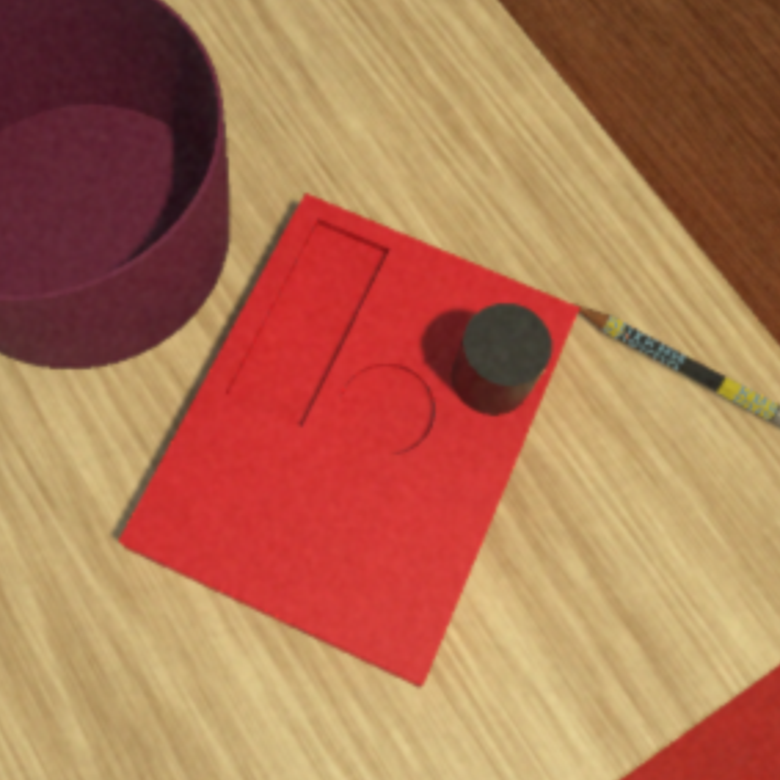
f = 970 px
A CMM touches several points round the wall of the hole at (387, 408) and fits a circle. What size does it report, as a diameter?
about 43 mm
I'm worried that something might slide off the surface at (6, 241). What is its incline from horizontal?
about 0 deg
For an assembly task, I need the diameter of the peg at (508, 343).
about 37 mm
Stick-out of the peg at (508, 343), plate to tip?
about 41 mm
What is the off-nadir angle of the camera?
about 19 deg
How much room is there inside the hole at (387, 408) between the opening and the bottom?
about 5 mm
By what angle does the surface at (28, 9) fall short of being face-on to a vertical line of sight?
about 87 deg
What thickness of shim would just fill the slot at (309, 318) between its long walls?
about 38 mm
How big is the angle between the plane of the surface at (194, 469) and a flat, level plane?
about 0 deg
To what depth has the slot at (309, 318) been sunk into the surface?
about 6 mm
